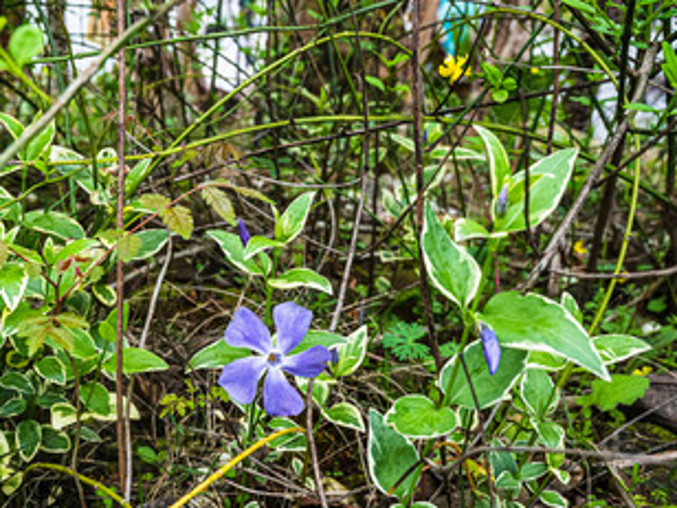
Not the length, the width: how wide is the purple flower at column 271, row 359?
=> 45 mm
